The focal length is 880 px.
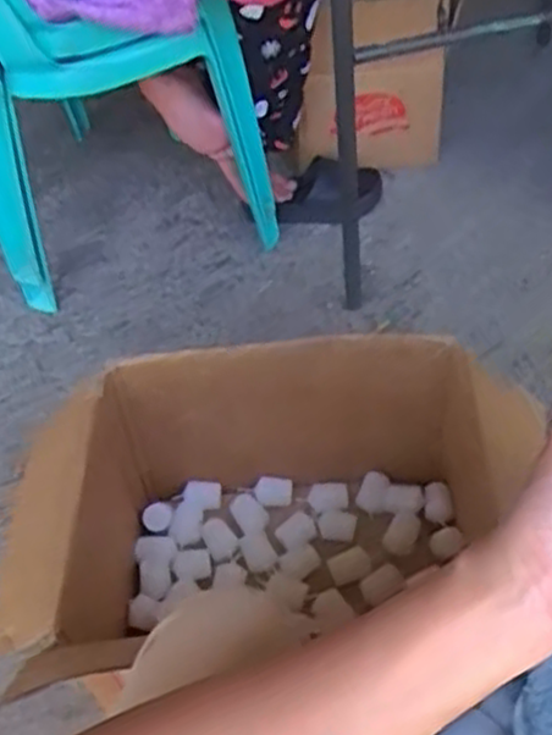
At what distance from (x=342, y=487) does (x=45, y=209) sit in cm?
91.1

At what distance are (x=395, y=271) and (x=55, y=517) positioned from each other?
793 millimetres

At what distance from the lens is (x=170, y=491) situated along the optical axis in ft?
3.793

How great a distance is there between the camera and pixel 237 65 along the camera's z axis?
1.275 meters

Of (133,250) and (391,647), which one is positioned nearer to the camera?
(391,647)

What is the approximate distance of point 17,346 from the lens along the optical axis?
1.491 m

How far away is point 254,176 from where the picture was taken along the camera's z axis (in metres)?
1.446

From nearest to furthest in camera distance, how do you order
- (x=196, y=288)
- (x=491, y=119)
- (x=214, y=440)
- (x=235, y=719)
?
(x=235, y=719) → (x=214, y=440) → (x=196, y=288) → (x=491, y=119)

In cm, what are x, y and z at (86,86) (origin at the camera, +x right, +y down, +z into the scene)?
(-26.4, -39.3, 125.6)

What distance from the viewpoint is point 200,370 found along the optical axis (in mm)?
1027

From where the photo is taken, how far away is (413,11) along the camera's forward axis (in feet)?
4.732

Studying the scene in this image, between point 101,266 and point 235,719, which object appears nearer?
point 235,719

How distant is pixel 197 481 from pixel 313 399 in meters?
0.201

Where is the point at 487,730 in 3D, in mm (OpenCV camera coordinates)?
(123, 210, 499)

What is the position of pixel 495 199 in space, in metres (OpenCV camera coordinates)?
(0.394, -0.300, 1.569)

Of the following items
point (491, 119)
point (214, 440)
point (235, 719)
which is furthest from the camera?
point (491, 119)

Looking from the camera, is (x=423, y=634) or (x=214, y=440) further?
(x=214, y=440)

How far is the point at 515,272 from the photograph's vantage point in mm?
1442

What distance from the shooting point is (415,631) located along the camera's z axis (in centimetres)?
36.2

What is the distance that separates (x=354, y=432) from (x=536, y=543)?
745mm

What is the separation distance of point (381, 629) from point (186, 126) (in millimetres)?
1202

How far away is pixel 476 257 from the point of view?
1488 mm

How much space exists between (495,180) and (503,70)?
0.376 m
